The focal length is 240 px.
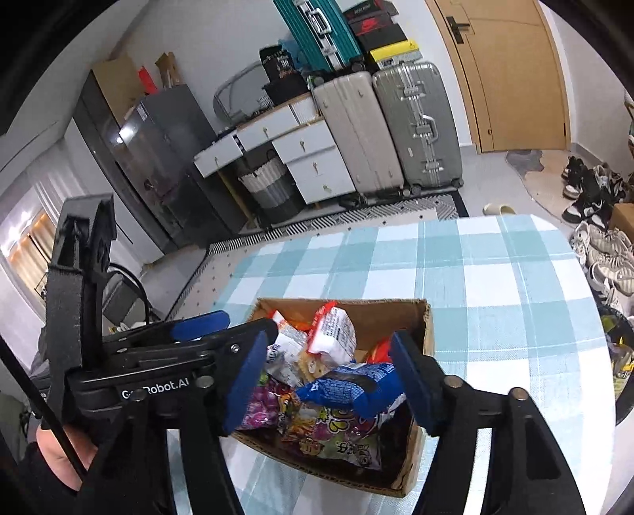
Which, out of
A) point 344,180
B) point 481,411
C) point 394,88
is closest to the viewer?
point 481,411

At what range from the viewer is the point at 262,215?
199.3 cm

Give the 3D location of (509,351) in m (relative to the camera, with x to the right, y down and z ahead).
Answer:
(0.228, 0.096, 0.232)

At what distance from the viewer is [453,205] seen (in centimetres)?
129.6

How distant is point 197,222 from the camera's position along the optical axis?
2.153 m

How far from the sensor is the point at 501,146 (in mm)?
1475

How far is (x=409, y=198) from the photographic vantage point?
1.505 metres

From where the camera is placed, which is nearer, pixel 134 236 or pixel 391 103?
pixel 391 103

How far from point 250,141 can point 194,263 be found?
54.99 inches

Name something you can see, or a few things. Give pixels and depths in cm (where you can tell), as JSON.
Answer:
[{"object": "blue packet", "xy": [352, 386], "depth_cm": 17.4}, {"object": "teal suitcase", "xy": [317, 31]}]

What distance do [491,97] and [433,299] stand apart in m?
2.036

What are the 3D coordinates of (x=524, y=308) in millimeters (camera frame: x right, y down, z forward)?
(273, 47, 256)

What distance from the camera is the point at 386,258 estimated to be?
1.405ft

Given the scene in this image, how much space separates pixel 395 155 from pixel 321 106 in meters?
0.556

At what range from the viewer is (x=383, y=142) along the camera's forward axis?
1329 millimetres

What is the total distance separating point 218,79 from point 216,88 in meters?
0.095

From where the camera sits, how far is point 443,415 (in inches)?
2.54

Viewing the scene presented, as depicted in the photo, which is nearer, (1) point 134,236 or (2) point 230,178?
(2) point 230,178
